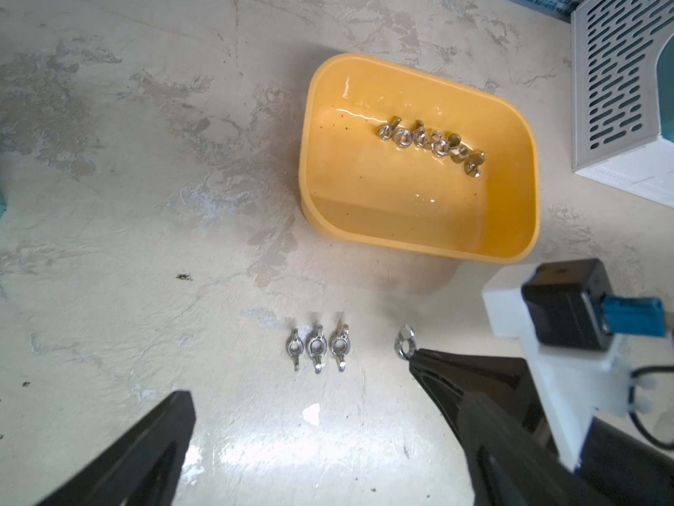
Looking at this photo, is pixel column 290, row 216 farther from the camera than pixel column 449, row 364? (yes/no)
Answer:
yes
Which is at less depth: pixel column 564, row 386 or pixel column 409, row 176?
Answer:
pixel column 564, row 386
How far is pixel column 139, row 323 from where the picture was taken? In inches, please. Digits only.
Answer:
9.3
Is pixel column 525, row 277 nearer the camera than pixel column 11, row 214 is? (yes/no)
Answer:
yes
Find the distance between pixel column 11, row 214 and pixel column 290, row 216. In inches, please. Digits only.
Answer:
8.8
